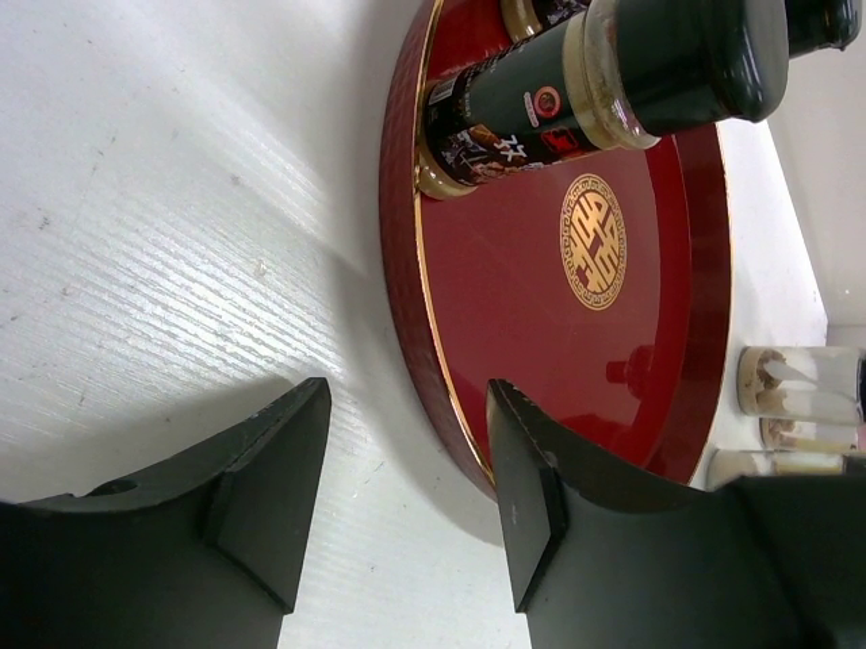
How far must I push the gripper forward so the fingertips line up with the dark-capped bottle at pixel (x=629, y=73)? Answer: Something like 3.9 centimetres.
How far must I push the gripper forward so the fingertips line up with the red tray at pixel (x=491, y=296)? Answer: Something like 6.5 centimetres.
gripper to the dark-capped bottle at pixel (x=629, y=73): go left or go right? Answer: Right, that's it.
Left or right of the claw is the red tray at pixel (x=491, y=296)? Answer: Going by the photo, right.
